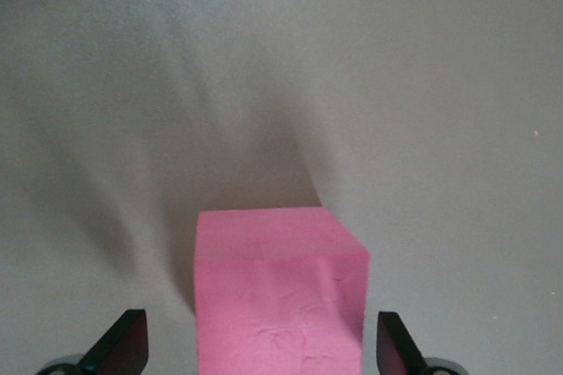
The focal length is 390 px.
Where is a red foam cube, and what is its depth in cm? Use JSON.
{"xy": [275, 336], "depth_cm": 12.8}
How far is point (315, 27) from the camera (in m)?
0.17
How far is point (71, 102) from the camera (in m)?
0.16
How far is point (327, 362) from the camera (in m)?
0.13
